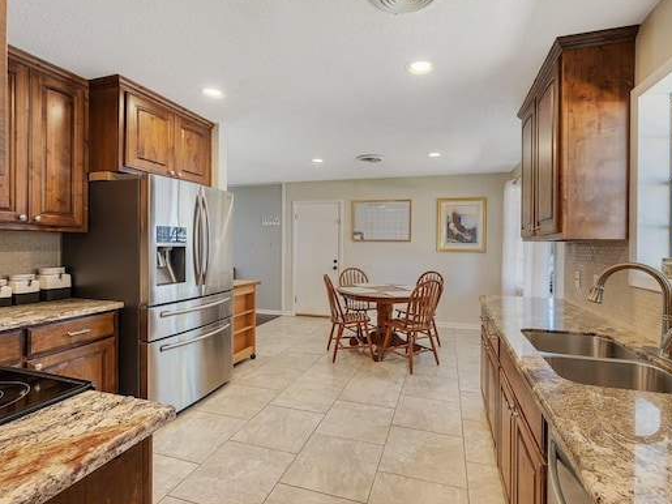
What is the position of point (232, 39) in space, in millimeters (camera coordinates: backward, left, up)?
(-1911, 535, 1112)

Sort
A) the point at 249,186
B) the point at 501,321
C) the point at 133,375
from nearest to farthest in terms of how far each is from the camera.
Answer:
the point at 501,321 < the point at 133,375 < the point at 249,186

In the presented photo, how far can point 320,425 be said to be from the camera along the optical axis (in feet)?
8.24

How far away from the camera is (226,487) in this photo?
6.22 feet

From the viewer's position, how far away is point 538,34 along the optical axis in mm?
1751

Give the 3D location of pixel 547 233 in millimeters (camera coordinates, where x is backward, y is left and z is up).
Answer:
(-2064, -1252, 112)

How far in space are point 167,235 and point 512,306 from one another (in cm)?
244

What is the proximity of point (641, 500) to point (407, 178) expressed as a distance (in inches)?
206

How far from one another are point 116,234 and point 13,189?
21.8 inches

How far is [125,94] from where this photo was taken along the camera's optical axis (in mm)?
2486

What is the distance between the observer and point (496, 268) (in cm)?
513

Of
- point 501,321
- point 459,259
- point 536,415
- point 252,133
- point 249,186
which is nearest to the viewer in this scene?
point 536,415

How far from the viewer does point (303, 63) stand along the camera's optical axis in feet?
6.98

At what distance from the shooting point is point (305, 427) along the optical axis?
97.5 inches

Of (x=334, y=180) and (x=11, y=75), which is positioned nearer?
(x=11, y=75)

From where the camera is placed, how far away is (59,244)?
2.66 meters

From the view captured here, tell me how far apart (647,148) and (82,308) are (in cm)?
314

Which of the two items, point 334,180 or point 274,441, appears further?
point 334,180

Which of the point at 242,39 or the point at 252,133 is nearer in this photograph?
the point at 242,39

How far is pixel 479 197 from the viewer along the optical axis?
5177mm

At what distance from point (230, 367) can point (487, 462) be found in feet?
7.06

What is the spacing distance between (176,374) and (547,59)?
3079 millimetres

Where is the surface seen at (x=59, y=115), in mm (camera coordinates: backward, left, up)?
(-2394, 1762, 874)
